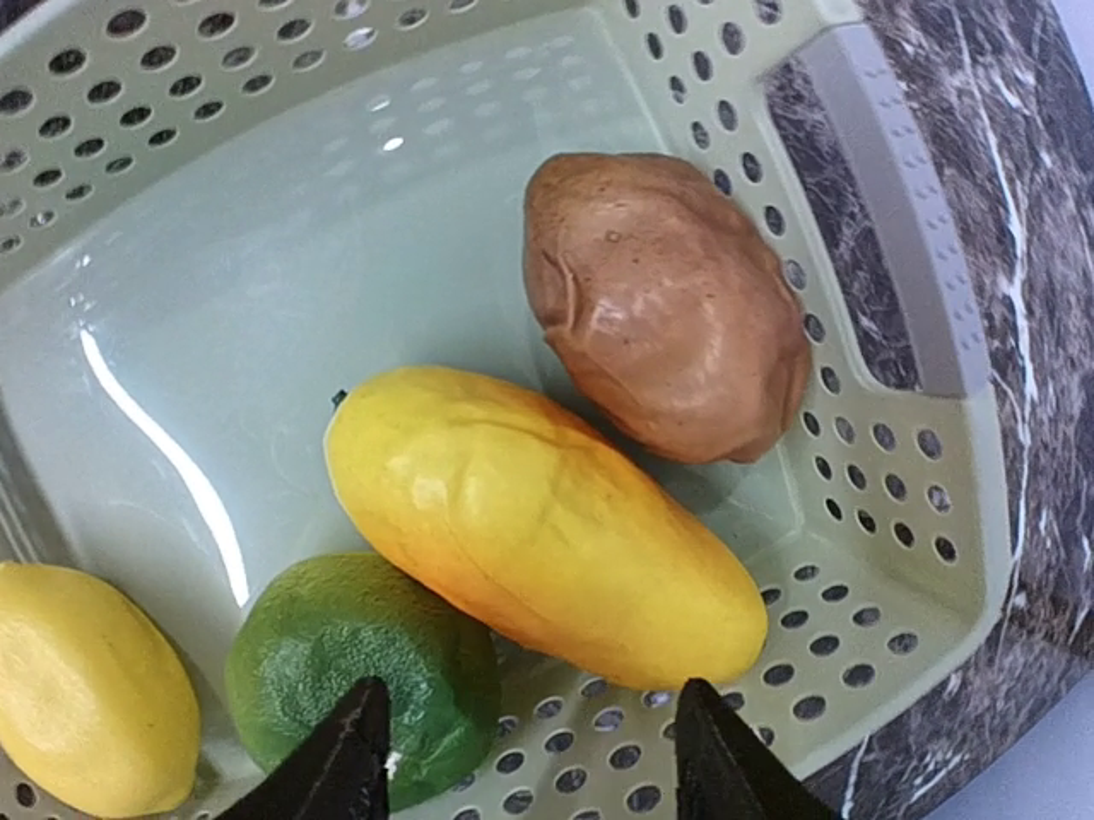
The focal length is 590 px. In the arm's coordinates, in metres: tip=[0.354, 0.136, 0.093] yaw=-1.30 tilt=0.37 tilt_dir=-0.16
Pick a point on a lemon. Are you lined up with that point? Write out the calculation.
Lemon: pixel (86, 684)
Spot straight below the gripper: (513, 637)
Offset right in the picture ≈ -0.115 m
Offset up in the picture ≈ -0.023 m
Picture right, in the arm's axes = (cos(yaw), sin(yaw)) = (cos(-1.30), sin(-1.30)) = (0.267, -0.964)
Picture up, in the arm's axes = (-sin(yaw), cos(yaw)) = (0.964, 0.267)
Move = offset right × picture right + offset up × picture up = -0.115 × (0.267, -0.964) + (-0.023) × (0.964, 0.267) = (-0.053, 0.105) m
Goal = tip + move = (0.354, 0.136) + (-0.053, 0.105) = (0.301, 0.241) m
Length of the move = √((-0.053)² + 0.105²) = 0.118 m
Lined up (within 0.02 m)? 0.118 ≥ 0.02, so no
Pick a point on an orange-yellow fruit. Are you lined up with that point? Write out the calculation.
Orange-yellow fruit: pixel (539, 521)
Spot straight below the gripper: (513, 637)
Offset right in the picture ≈ 0.005 m
Offset up in the picture ≈ 0.027 m
Picture right, in the arm's axes = (cos(yaw), sin(yaw)) = (cos(-1.30), sin(-1.30)) = (0.267, -0.964)
Picture up, in the arm's axes = (-sin(yaw), cos(yaw)) = (0.964, 0.267)
Move = offset right × picture right + offset up × picture up = 0.005 × (0.267, -0.964) + 0.027 × (0.964, 0.267) = (0.027, 0.002) m
Goal = tip + move = (0.354, 0.136) + (0.027, 0.002) = (0.381, 0.138) m
Length of the move = √(0.027² + 0.002²) = 0.027 m
Lined up (within 0.02 m)? 0.027 ≥ 0.02, so no
